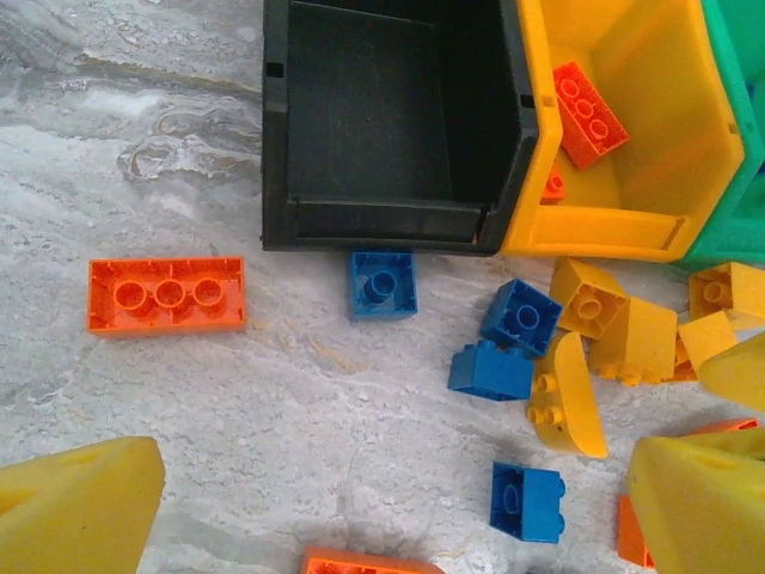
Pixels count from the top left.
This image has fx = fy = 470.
Query: To put the orange-yellow plastic bin at [643, 202] where the small red-orange plastic brick at [139, 298] is, should it go right or left in the photo?
Result: Left.
Query: In this wrist-camera shot, is the black bin at [402, 130] to the right or the left of the small red-orange plastic brick at [139, 298]?
Result: Right.
Query: The blue lego at [527, 495] is where the small red-orange plastic brick at [139, 298] has to end up. Which way does it move, left or right?
Result: Right.
Query: Is the small red-orange plastic brick at [139, 298] too wide for gripper fingers that max out at 6cm? Answer yes or no.
Result: No.
